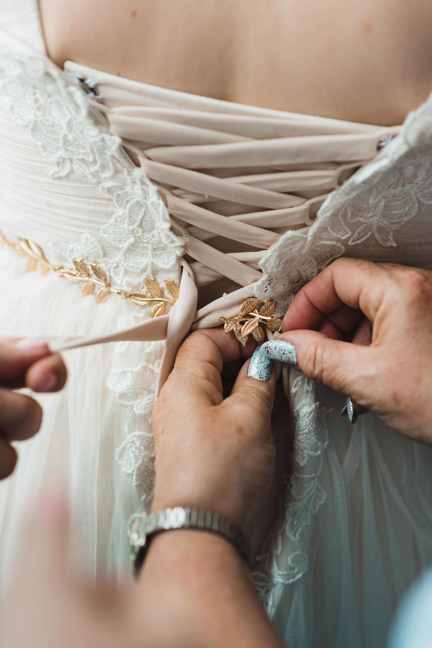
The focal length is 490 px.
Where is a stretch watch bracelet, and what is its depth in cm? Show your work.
Pixel: (184, 521)
Edges: (129, 529), (242, 531)
Apparent size = √((242 − 129)² + (531 − 529)²) = 113 px
Physical size ≈ 5.5 cm
Distance from the camera = focal length × physical size / apparent size = 490 × 5.5 / 113 = 23.8 cm
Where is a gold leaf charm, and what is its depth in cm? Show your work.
Pixel: (251, 320)
Edges: (224, 330), (273, 312)
Apparent size = √((273 − 224)² + (330 − 312)²) = 52 px
Physical size ≈ 3.4 cm
Distance from the camera = focal length × physical size / apparent size = 490 × 3.4 / 52 = 32.0 cm
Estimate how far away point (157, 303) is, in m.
0.321
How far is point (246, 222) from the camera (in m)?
0.298
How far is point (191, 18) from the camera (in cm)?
26.4
